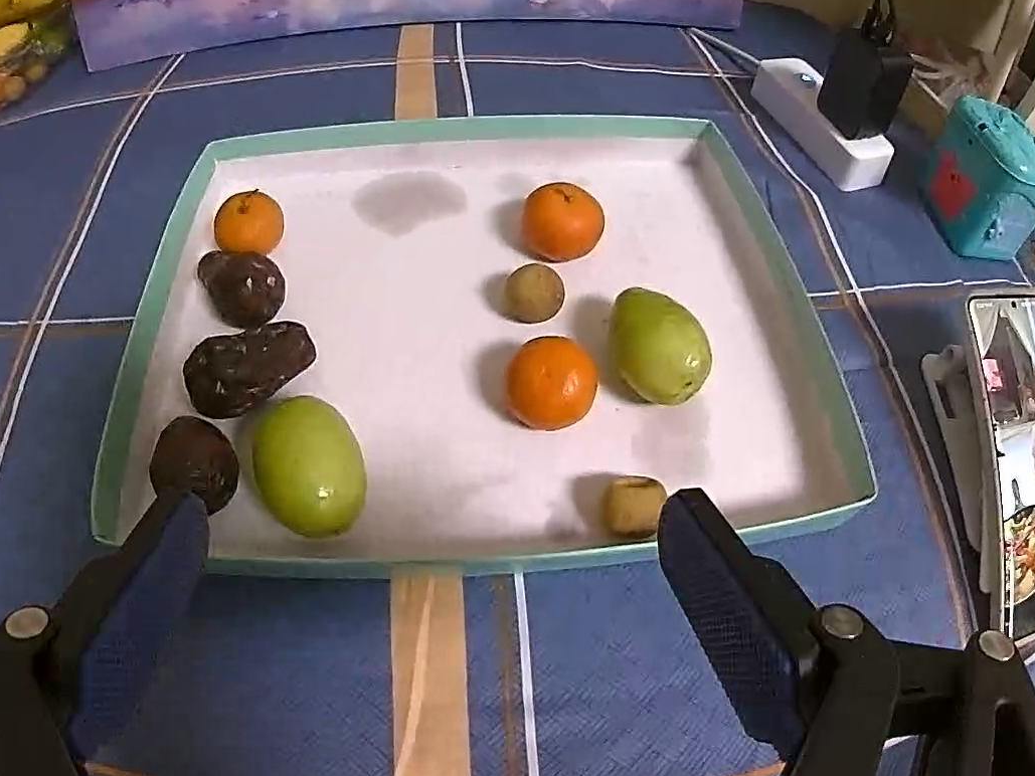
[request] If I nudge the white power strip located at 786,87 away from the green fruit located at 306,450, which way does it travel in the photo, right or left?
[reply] right
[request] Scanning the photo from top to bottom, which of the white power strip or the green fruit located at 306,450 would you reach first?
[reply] the white power strip
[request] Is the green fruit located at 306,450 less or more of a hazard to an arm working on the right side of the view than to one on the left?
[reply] less
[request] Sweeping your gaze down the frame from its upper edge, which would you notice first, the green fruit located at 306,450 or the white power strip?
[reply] the white power strip
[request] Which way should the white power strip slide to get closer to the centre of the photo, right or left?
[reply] left
